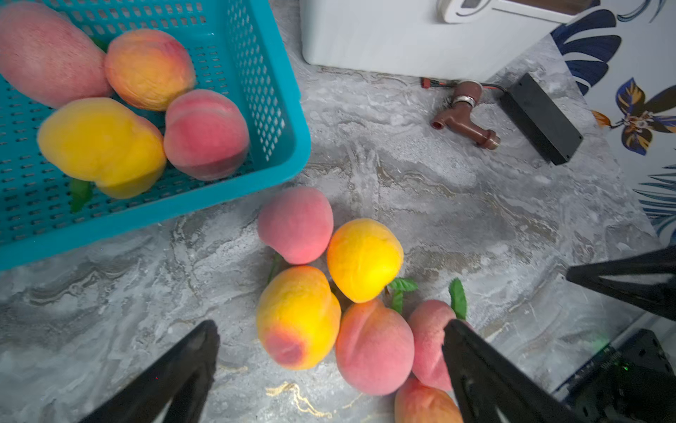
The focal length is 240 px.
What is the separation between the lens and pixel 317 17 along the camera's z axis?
0.257m

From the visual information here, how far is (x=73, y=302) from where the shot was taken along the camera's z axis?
0.220 metres

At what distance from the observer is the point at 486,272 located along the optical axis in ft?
1.073

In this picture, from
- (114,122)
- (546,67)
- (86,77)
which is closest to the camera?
(114,122)

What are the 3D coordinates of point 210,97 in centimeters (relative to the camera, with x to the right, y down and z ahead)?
(-11.1, -8.7, 21.5)

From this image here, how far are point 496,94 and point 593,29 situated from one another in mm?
290

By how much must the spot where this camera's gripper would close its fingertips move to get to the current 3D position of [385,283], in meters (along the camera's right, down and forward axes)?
(0.050, 0.024, 0.131)

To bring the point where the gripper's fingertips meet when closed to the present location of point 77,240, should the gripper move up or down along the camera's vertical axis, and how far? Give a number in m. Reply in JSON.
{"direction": "up", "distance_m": 0.027}

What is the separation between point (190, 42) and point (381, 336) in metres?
0.378

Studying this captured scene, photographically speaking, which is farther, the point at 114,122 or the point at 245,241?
the point at 245,241

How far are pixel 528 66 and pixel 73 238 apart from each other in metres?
0.652

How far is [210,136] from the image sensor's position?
20.5cm

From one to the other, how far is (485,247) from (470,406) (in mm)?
307

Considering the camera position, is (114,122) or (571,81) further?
(571,81)

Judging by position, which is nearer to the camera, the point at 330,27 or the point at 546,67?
the point at 330,27

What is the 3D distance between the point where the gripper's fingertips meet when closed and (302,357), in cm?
12.7

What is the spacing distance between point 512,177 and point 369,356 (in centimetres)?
34.2

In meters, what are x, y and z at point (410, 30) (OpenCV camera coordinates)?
(0.090, -0.184, 0.273)

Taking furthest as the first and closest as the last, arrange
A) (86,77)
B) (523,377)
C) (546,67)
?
(546,67)
(86,77)
(523,377)

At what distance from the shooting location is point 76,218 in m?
0.231

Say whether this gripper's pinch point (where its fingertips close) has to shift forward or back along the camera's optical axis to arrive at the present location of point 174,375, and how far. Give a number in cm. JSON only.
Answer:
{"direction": "back", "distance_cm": 2.6}

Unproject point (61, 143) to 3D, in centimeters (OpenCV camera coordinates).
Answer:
(-20.1, -3.9, 17.5)

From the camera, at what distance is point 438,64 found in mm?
332

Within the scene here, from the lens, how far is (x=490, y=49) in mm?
313

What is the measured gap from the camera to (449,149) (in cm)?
35.5

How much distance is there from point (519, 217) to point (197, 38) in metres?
0.506

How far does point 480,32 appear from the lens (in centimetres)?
28.3
